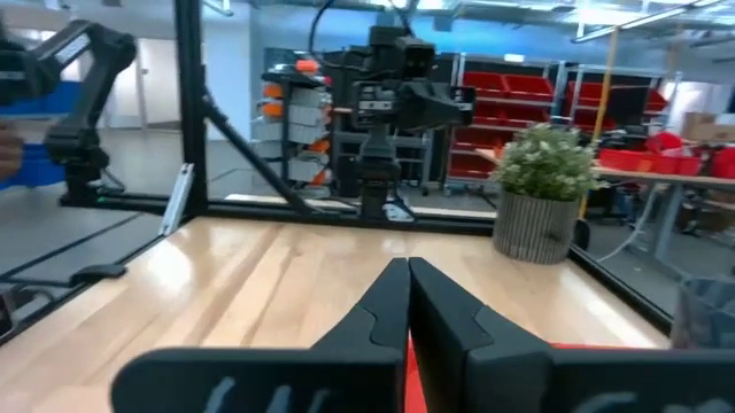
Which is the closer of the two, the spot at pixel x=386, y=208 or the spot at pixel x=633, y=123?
spot at pixel x=386, y=208
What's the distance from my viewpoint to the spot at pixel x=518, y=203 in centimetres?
62.3
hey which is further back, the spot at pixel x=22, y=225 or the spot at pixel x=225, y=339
spot at pixel x=22, y=225
